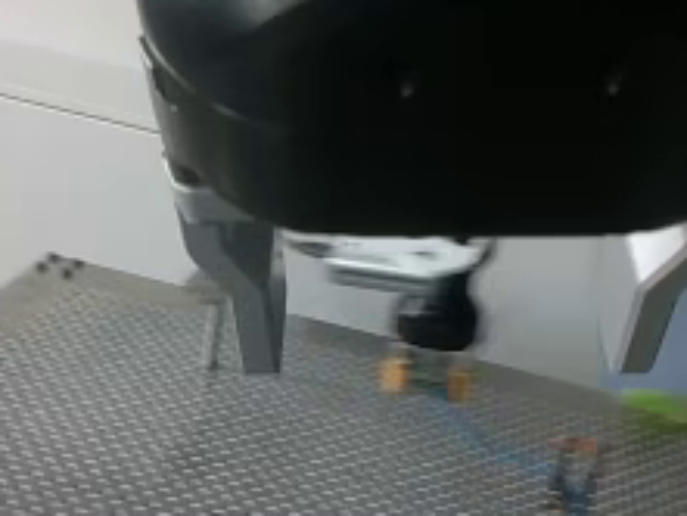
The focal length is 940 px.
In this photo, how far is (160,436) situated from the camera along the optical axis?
84.5 cm

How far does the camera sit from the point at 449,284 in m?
0.680

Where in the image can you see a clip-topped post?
(570, 467)

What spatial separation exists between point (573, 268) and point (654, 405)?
49.4 centimetres

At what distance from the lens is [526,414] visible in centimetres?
99.0

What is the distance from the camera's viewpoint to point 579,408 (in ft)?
3.357

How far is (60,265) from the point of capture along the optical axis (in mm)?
1116

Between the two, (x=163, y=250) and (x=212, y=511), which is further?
(x=163, y=250)

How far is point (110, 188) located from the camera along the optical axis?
1598 mm

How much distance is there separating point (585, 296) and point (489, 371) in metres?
0.509

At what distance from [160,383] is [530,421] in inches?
15.05

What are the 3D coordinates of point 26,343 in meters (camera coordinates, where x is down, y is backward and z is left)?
(0.086, -0.948, 0.315)

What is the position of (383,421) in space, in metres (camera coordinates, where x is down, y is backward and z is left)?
(0.162, -0.930, -0.040)

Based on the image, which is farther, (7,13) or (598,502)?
(7,13)

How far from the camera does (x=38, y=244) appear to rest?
5.468 ft

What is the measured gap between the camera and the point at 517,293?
153.4 centimetres

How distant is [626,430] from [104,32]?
1229 millimetres

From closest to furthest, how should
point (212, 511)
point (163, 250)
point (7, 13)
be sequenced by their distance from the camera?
point (212, 511) → point (163, 250) → point (7, 13)
